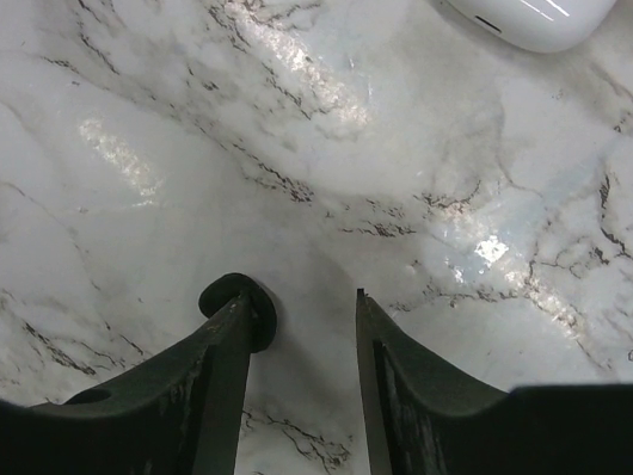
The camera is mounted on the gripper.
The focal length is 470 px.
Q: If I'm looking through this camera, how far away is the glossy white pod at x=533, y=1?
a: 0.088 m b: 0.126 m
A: b
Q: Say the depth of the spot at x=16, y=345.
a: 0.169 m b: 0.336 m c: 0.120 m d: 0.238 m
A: a
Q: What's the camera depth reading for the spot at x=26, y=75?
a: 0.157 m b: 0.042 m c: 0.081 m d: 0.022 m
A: a
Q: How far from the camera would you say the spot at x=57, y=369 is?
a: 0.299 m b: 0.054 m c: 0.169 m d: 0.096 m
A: c
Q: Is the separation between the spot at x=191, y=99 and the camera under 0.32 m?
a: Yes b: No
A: a
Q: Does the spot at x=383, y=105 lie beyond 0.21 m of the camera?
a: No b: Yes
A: a
